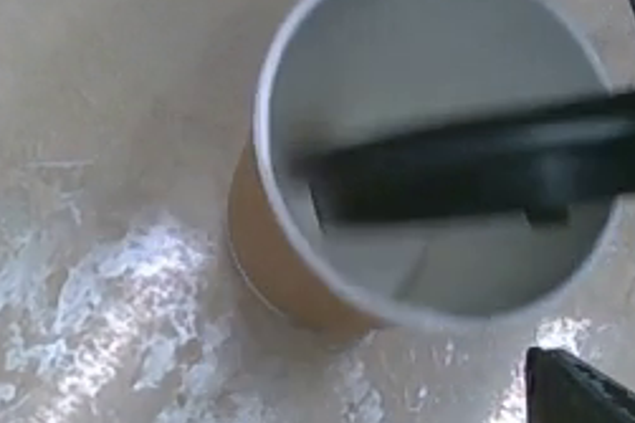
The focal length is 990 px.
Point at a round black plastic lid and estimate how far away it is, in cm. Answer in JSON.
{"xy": [502, 158], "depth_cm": 16.4}
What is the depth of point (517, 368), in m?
0.302
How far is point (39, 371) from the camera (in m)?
0.278
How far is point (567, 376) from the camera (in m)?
0.131
